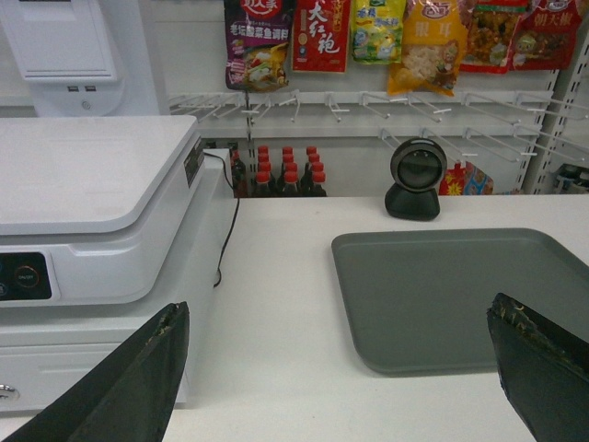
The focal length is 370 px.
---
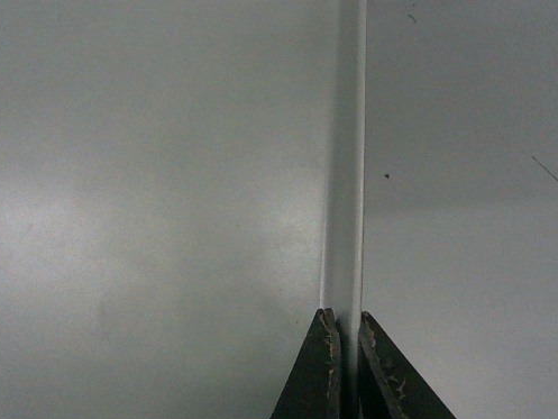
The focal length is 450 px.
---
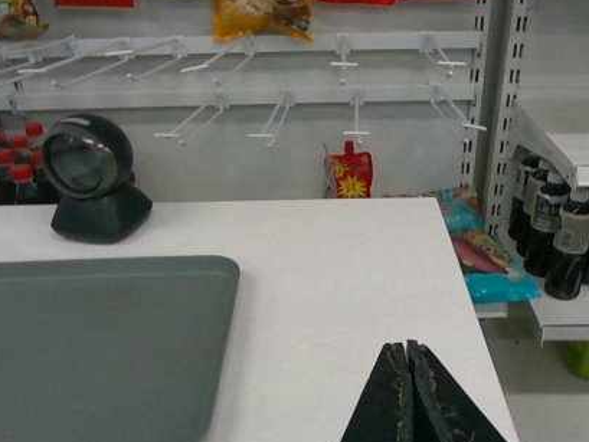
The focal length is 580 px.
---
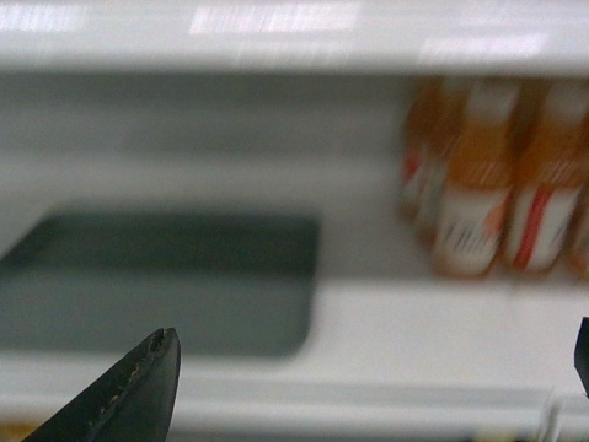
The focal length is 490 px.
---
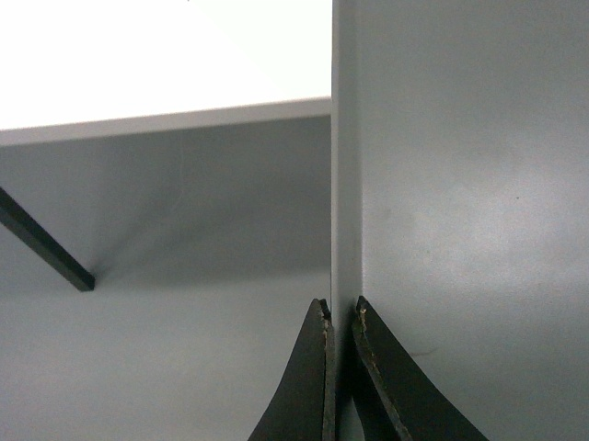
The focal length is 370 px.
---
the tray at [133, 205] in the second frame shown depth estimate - 124 mm.
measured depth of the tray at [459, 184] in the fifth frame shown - 111 mm.
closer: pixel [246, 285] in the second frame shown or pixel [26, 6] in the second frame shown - Pixel [246, 285] in the second frame shown.
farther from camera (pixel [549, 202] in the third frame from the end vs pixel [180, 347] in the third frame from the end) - Pixel [549, 202] in the third frame from the end.
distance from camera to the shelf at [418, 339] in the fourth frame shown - 431 mm.
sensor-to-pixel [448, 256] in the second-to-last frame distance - 494 mm.
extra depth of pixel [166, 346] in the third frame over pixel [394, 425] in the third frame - 426 mm.
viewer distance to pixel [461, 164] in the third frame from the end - 1181 mm.
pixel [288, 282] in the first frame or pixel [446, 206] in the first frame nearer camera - Pixel [288, 282] in the first frame.
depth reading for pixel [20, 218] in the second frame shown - 129 mm.
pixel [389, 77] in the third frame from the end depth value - 1095 mm.
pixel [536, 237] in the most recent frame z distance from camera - 102 mm.
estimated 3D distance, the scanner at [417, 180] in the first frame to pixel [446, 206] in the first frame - 107 mm.
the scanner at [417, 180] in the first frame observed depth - 640 mm.
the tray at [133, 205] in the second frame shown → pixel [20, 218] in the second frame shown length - 33 mm.
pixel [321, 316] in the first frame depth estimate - 450 mm.
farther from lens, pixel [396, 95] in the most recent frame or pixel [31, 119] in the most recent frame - Pixel [31, 119] in the most recent frame.
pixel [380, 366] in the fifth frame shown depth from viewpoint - 74 mm.
